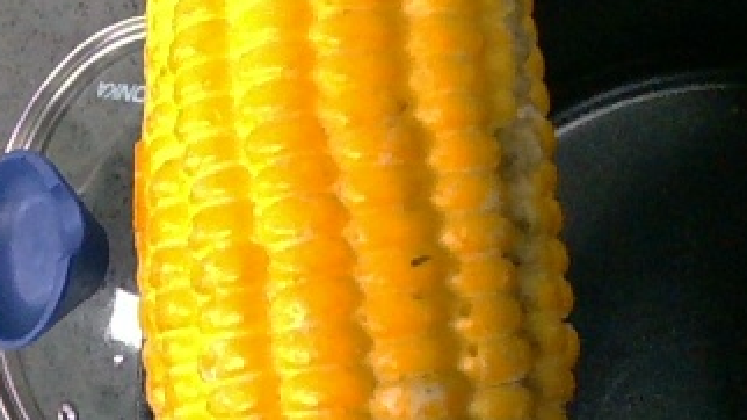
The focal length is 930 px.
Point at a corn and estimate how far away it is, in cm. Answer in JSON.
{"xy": [358, 295], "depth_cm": 8.0}
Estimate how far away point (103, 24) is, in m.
0.338
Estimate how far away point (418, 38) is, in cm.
8.4
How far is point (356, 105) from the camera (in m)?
0.082
